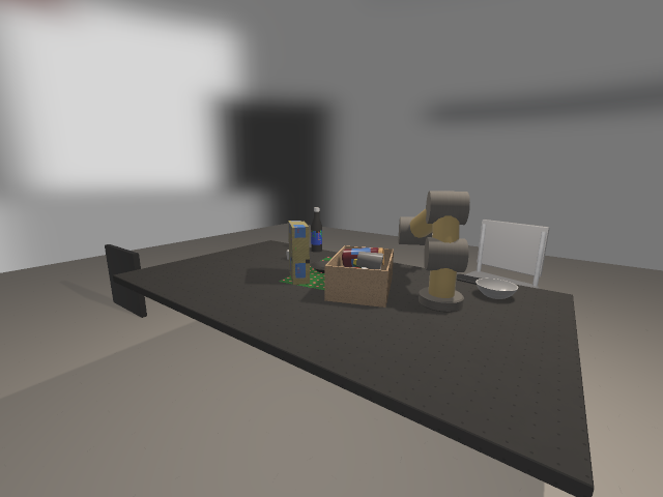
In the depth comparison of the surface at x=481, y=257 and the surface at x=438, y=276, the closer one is the surface at x=438, y=276.
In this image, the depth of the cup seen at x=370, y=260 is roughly 105.2 centimetres.
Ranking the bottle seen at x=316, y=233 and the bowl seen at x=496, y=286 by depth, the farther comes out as the bottle.
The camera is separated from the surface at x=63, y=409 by 157.5 centimetres.
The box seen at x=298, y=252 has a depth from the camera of 116.0 centimetres.
